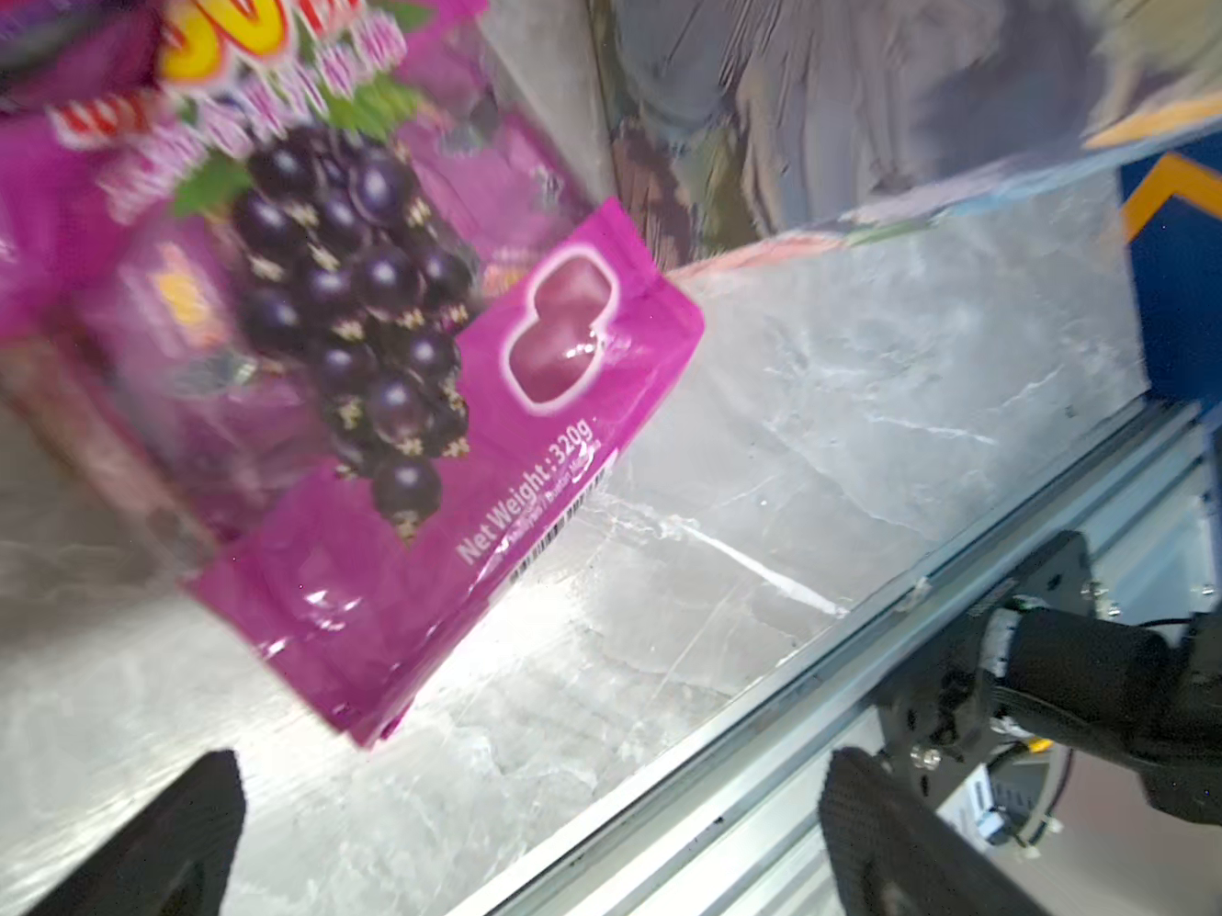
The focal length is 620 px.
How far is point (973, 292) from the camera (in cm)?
34.2
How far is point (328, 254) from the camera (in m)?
0.13
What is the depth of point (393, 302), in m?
0.14
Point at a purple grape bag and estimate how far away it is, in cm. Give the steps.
Pixel: (290, 286)
Edges: (86, 474), (528, 120)
Span in pixels = sqrt((528 - 86)^2 + (474 - 120)^2) = 566 px
True span: about 11.7 cm
Depth = focal length * true span / span in pixels = 620 * 11.7 / 566 = 12.8 cm
